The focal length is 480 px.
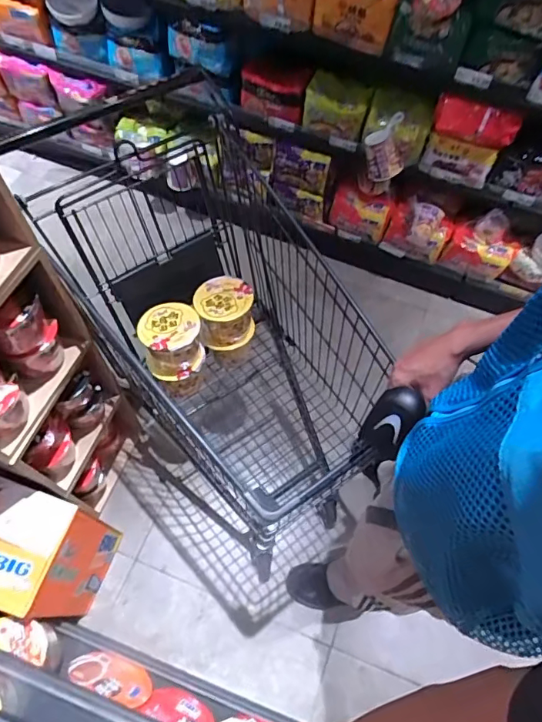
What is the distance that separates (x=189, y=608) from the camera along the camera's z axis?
130.2 centimetres

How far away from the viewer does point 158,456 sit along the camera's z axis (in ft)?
4.888

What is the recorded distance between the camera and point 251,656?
4.132 feet

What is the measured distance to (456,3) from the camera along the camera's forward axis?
1.070 metres

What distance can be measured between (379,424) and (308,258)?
0.396 m

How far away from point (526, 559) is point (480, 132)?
127.4 centimetres

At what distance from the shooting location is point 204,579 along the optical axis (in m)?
1.342

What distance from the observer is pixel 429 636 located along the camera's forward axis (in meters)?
1.160

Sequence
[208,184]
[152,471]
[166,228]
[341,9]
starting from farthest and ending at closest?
[166,228] > [208,184] > [152,471] > [341,9]

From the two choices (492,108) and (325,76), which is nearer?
(492,108)

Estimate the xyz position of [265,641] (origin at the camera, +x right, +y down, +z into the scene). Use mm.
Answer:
(-15, 751, 1277)

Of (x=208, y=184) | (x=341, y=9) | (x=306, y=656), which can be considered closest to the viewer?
(x=341, y=9)

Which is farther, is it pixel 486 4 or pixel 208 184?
pixel 208 184

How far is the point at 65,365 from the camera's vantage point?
3.211 feet

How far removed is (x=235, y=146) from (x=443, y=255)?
0.776 meters

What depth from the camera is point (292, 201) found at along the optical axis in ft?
5.512

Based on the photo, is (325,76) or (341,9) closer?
(341,9)

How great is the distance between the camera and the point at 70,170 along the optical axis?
6.532ft

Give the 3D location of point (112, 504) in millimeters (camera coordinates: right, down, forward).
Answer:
(-463, 420, 1397)

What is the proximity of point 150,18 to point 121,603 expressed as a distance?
165.5 centimetres

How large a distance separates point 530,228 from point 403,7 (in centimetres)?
81.6

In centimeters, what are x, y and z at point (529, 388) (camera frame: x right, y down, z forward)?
(18.9, 2.0, 35.0)

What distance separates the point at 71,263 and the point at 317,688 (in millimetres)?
1189
